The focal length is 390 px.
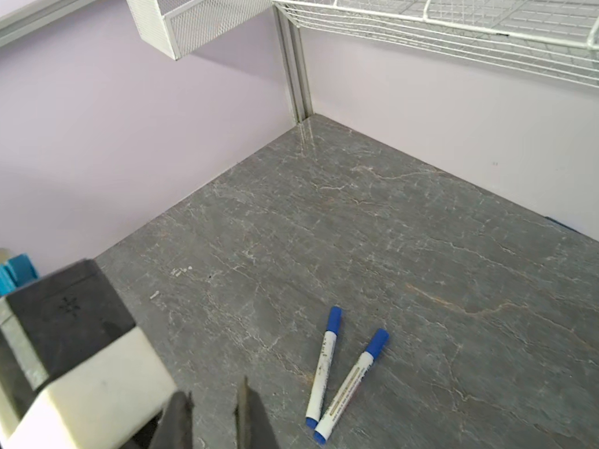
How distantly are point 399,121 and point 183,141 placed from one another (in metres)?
0.384

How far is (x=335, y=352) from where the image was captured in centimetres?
50.0

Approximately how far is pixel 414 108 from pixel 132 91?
46.3cm

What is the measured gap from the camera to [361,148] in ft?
2.460

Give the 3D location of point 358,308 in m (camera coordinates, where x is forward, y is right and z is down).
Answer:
(0.533, 0.067, 0.098)

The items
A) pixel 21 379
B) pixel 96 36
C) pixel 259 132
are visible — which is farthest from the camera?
pixel 259 132

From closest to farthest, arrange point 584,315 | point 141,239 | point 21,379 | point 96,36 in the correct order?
point 21,379
point 584,315
point 96,36
point 141,239

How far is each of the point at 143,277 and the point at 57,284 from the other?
0.568 meters

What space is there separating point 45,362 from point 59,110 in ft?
1.986

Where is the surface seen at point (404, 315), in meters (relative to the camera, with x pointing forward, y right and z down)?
(0.521, 0.118, 0.100)

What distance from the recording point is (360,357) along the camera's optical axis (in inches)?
19.33

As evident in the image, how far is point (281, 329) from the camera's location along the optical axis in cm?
52.8

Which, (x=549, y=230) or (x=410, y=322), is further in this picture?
(x=549, y=230)

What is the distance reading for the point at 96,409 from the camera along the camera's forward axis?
0.086m

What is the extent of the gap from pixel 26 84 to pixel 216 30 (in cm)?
30.4

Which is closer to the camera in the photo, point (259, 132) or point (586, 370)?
point (586, 370)

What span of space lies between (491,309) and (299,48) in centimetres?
54.4

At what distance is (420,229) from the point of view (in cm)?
60.3

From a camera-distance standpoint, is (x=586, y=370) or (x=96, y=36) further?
(x=96, y=36)

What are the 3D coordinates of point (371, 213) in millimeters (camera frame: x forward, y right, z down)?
(638, 102, -18)

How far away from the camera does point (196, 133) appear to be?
73.3 cm

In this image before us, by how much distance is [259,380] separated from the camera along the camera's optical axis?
1.597 ft

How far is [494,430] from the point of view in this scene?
432 millimetres
